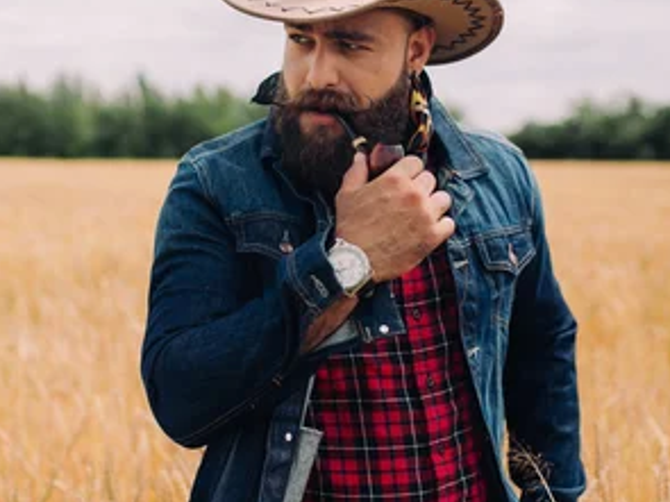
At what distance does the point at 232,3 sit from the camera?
69.7 inches

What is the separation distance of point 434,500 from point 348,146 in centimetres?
73

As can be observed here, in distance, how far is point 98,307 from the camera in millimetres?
6974

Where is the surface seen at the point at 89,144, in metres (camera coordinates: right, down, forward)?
(-19.35, -8.43, 68.06)

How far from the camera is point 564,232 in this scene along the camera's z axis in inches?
537

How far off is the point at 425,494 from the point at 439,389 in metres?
0.22

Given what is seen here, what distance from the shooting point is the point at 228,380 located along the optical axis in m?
1.53

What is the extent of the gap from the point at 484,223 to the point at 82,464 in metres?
2.16

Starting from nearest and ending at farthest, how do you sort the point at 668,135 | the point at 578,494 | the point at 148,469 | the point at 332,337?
the point at 332,337 → the point at 578,494 → the point at 148,469 → the point at 668,135

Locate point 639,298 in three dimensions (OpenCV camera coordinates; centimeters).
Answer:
(260, 42, 783)

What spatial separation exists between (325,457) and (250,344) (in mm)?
384

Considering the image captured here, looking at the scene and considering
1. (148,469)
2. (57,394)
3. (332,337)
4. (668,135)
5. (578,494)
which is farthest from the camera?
(668,135)

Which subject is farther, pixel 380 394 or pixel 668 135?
pixel 668 135

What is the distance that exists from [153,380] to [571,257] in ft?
30.3

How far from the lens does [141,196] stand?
72.3 ft

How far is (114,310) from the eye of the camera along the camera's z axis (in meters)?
6.75

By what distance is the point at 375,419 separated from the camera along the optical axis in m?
1.76

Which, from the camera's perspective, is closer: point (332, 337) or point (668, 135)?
point (332, 337)

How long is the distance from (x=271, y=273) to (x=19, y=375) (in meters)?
3.31

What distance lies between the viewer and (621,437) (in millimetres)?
3789

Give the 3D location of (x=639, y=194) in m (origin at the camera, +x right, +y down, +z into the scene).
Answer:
(8.59, -1.60, 25.94)

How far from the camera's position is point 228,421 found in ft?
5.34
